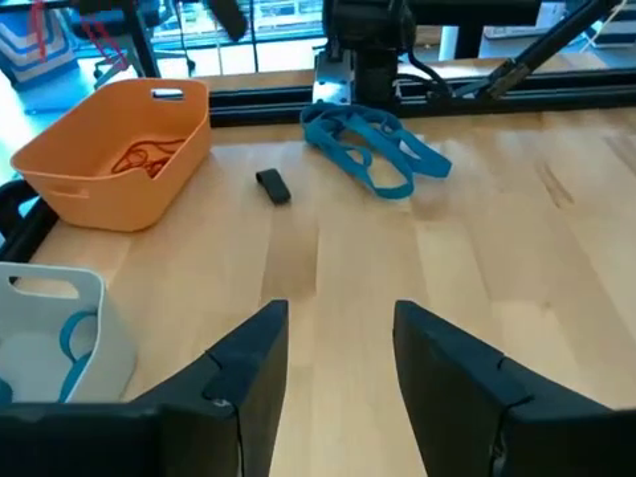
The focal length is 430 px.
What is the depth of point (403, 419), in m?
0.277
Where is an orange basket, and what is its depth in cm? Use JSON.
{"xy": [117, 146], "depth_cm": 54.1}
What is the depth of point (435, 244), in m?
0.386
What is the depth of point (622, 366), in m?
0.289
